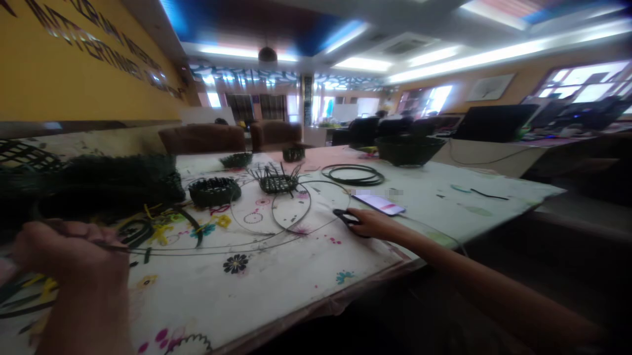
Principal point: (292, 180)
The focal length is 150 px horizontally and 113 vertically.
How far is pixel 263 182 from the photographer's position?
0.670 metres

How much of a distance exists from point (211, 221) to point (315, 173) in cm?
54.5

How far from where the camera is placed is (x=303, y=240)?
379 mm

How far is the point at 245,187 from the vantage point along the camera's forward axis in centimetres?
65.6

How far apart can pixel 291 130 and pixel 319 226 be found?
6.038ft

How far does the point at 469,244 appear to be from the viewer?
376 millimetres

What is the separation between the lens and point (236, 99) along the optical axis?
4.766 m

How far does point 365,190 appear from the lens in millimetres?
623

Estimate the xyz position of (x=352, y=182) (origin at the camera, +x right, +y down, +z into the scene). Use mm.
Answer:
(276, 10, 704)

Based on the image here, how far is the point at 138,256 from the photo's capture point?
35.1cm

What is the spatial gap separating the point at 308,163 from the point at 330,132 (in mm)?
3085

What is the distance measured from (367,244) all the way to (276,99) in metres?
6.135

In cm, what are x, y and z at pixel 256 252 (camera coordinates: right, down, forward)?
(-8.2, 22.0, 35.4)

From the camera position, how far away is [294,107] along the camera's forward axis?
5.308m

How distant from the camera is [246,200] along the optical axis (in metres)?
0.569

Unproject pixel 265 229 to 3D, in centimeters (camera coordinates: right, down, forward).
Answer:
(-7.4, 17.8, 42.3)

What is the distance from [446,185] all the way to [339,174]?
446mm

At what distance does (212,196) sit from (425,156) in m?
1.064
